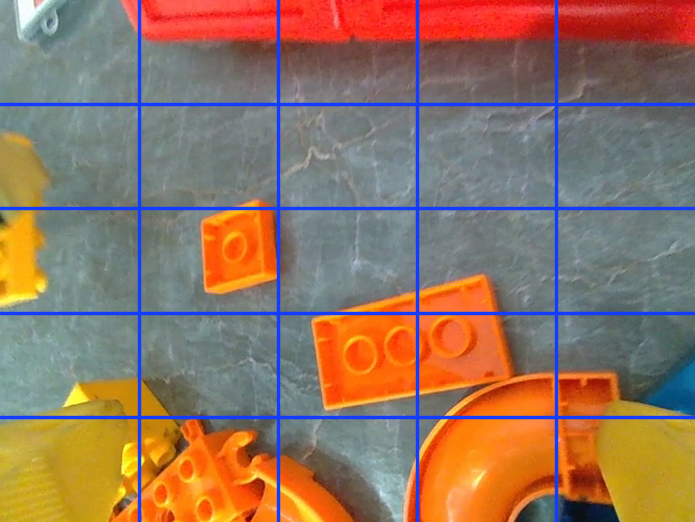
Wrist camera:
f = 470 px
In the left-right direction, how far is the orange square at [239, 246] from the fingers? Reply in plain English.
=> Looks like 5.2 cm to the left.
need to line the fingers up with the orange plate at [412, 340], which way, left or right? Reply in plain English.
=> Right!
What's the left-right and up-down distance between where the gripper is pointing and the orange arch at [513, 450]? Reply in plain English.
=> 4.3 cm to the right and 3.8 cm down to line up with the orange arch at [513, 450].
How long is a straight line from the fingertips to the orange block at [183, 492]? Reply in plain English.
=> 11.9 cm in a straight line.
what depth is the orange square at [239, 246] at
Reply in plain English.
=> I'd estimate 19.8 cm.
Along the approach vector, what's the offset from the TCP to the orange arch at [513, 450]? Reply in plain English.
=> The orange arch at [513, 450] is 2.6 cm ahead.
